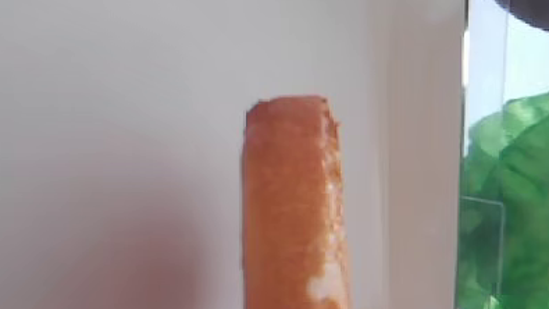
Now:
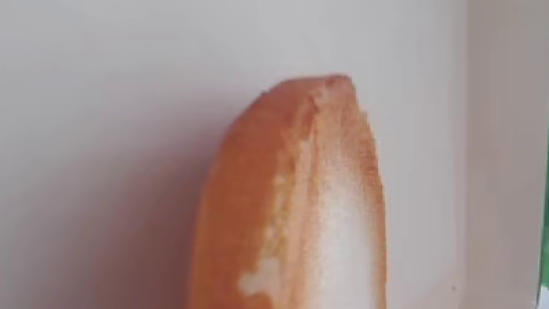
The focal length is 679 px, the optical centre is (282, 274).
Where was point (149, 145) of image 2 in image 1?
[80, 157]
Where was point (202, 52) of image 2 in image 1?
[133, 80]
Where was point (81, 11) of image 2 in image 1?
[21, 38]
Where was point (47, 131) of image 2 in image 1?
out of view
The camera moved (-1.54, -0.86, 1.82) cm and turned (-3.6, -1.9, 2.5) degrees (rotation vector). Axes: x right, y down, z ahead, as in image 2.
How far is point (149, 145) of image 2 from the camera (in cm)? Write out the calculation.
Match in image 1: (80, 157)
Lens distortion: small
Corrected for the turn = (80, 157) rotated by (3.6, 1.9, -2.5) degrees = (96, 122)
Parallax in x = 96 - 149 = -53 px
Pixels from centre = 96 - 282 = -186 px
Depth = (focal length * move right - pixels from centre * move ahead) / parallax = (679 * (-1.54) - (-186) * 1.82) / (-53) = (-1045.66 - (-338.52)) / (-53) = -707.14 / (-53) = 13.3 cm
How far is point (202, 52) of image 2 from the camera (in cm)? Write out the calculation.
Match in image 1: (133, 80)
Lens distortion: small
Corrected for the turn = (133, 80) rotated by (3.6, 1.9, -2.5) degrees = (144, 41)
Parallax in x = 144 - 202 = -58 px
Pixels from centre = 144 - 282 = -138 px
Depth = (focal length * move right - pixels from centre * move ahead) / parallax = (679 * (-1.54) - (-138) * 1.82) / (-58) = (-1045.66 - (-251.16)) / (-58) = -794.5 / (-58) = 13.7 cm
